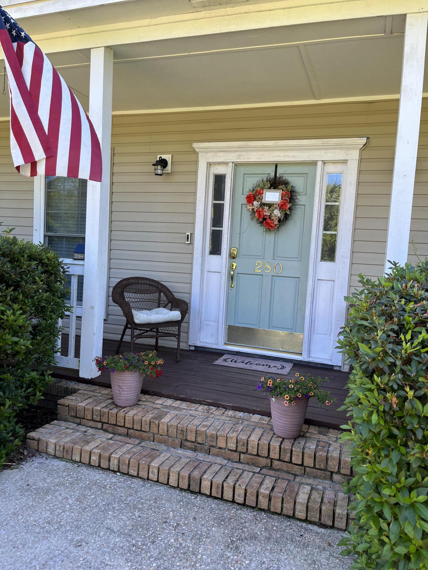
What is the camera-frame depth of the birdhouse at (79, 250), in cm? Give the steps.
Edges: (79, 242), (78, 259)
True span across the line of sight ≈ 15.0 cm
Span in the image = sqrt((79 - 78)^2 + (259 - 242)^2) = 17 px
Focal length ≈ 430 px
Depth = focal length * true span / span in the image = 430 * 15.0 / 17 = 379.4 cm
